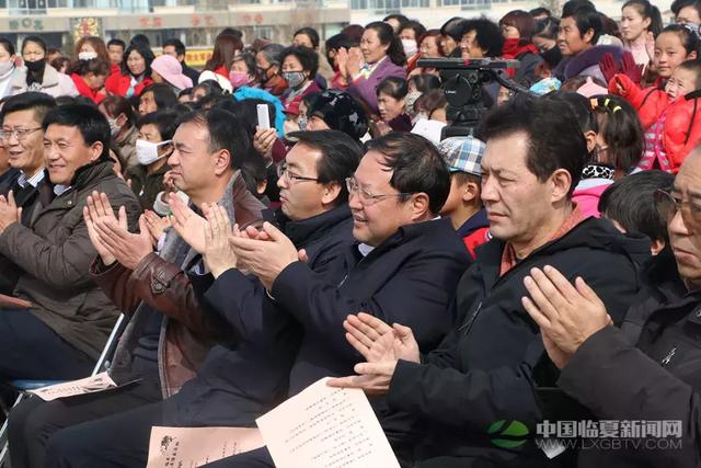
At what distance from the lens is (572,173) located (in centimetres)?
311

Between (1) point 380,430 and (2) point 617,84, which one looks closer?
(1) point 380,430

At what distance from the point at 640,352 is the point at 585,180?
185 centimetres

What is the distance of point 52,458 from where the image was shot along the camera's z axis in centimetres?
397

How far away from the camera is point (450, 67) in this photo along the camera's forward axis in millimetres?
4625

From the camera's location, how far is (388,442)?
296 centimetres

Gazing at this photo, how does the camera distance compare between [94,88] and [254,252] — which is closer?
[254,252]

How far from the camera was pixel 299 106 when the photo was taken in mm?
7461

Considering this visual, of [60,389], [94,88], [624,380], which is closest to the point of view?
[624,380]

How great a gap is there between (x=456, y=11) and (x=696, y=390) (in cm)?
4971

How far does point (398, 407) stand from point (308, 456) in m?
0.28

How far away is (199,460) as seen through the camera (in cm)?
363

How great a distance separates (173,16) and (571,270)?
5783cm

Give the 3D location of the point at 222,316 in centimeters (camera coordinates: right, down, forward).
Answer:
(-44, 29, 382)

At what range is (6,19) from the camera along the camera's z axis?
192ft

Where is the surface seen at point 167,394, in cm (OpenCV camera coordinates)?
(-68, 59, 406)

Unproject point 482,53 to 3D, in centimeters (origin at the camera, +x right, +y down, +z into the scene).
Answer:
(94, -128, 778)

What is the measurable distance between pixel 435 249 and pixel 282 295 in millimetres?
504

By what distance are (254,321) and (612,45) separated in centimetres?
449

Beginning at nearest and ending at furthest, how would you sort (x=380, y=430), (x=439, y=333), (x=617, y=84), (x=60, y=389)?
(x=380, y=430) → (x=439, y=333) → (x=60, y=389) → (x=617, y=84)

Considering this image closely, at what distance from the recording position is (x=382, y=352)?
304cm

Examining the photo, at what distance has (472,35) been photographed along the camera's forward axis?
25.4 feet

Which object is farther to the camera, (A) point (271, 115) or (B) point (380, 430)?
(A) point (271, 115)
